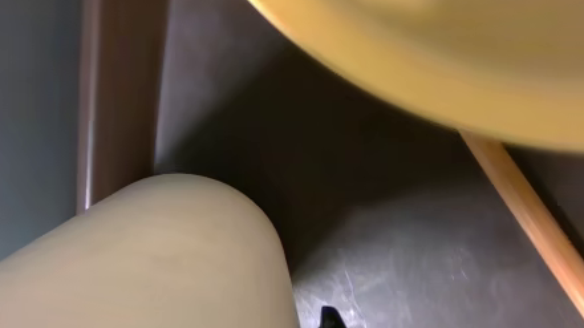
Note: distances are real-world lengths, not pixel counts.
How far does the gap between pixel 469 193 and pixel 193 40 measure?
84mm

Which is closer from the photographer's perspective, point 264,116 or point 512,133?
point 512,133

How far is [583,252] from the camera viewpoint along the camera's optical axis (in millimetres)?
104

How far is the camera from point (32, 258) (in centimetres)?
7.2

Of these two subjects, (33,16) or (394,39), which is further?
(33,16)

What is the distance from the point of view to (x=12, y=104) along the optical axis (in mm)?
141

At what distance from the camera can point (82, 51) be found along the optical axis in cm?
12.8

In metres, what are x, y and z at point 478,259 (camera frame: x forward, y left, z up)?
(0.112, -0.049, -0.025)

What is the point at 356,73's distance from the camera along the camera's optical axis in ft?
0.285

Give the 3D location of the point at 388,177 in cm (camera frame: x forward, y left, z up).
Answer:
(11.4, -2.5, -0.4)

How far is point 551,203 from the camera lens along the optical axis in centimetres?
10.3

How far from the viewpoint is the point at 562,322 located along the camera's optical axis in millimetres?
109

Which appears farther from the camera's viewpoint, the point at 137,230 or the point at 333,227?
the point at 333,227

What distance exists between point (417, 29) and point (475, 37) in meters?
0.013

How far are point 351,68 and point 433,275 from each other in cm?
6.4

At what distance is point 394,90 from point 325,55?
0.051 feet

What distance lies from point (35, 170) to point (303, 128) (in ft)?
0.310

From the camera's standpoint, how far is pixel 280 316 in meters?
0.085

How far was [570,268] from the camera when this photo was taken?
10.4 centimetres

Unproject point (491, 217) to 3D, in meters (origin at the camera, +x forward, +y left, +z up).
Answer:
(0.108, -0.051, -0.014)

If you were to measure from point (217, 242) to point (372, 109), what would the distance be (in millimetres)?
52
